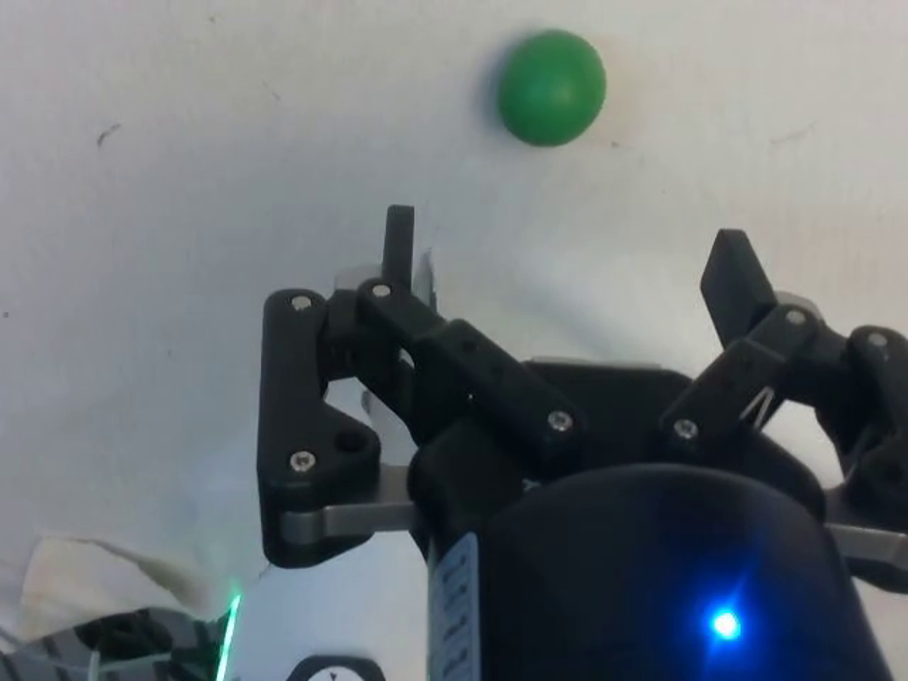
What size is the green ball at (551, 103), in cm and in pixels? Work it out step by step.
Physical size ≈ 4.3 cm
Opposite edges: (551, 30), (551, 145)
Apparent size = 145 - 30 = 115 px
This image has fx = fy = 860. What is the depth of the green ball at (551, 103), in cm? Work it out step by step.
Depth = focal length · physical size / apparent size = 860 · 4.3 / 115 = 32.2 cm
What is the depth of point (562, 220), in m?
0.41
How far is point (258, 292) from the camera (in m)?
0.44
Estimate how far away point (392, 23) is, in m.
0.35
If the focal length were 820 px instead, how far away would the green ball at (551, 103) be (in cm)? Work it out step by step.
Depth = focal length · physical size / apparent size = 820 · 4.3 / 115 = 30.7 cm
